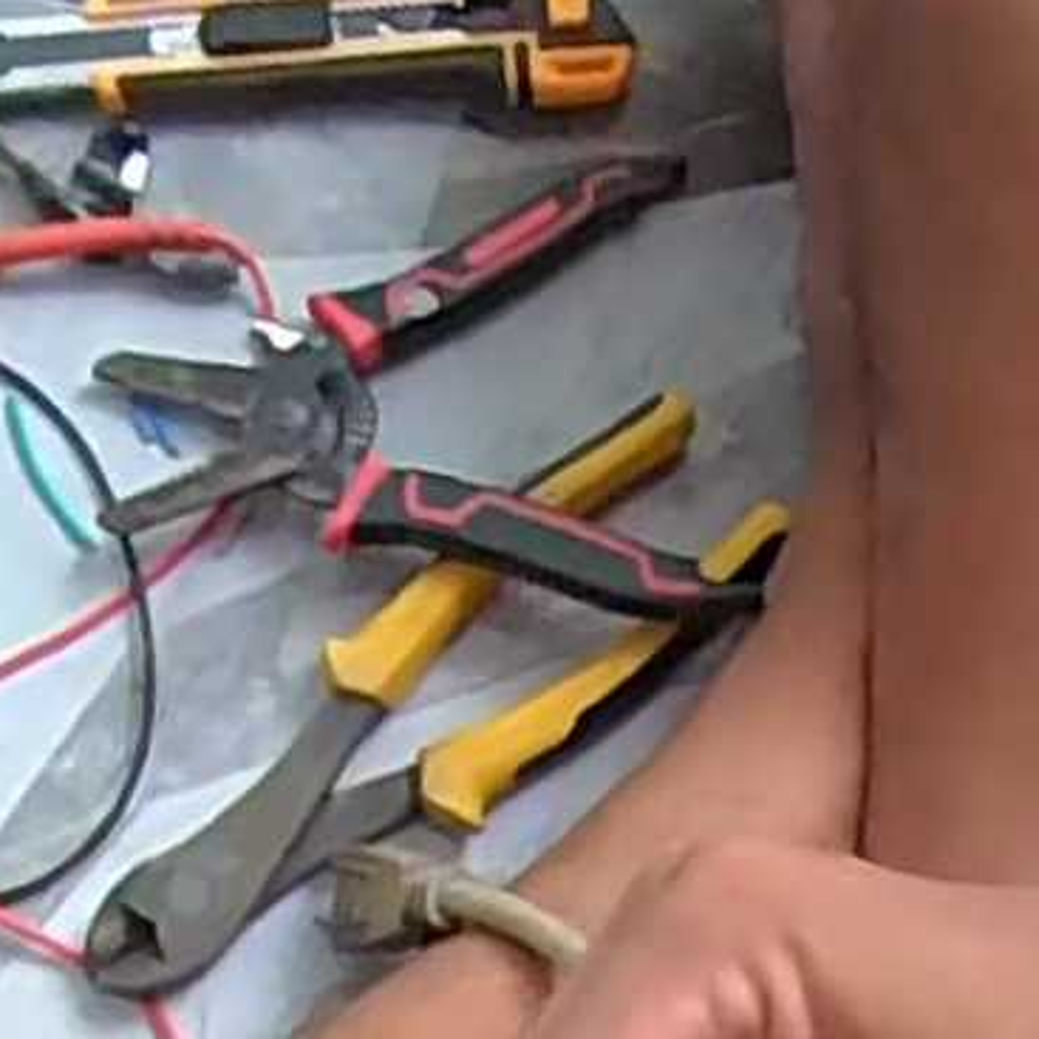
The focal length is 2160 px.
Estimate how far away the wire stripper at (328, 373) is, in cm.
53.6
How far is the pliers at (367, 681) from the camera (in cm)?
52.3
